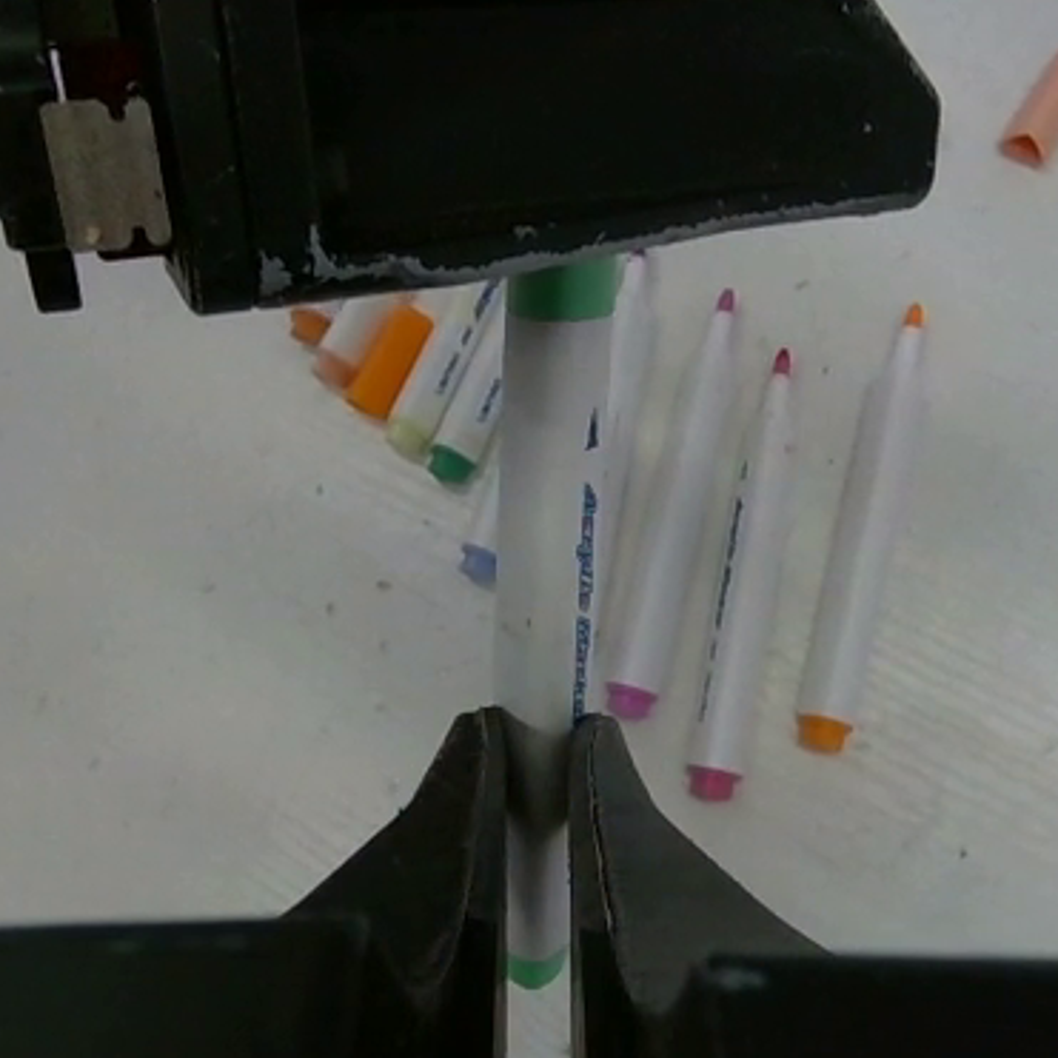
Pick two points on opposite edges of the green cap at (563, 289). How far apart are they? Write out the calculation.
True span ≈ 1.1 cm
Opposite edges: (511, 289), (617, 289)
Apparent span = 617 − 511 = 106 px
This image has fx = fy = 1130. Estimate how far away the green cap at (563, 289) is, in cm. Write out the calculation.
Distance = focal length × true span / apparent span = 1130 × 1.1 / 106 = 11.7 cm
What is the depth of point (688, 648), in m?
0.275
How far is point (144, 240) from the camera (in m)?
0.081
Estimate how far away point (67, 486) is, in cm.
32.0
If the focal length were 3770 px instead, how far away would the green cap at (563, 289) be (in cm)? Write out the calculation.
Distance = focal length × true span / apparent span = 3770 × 1.1 / 106 = 39.1 cm
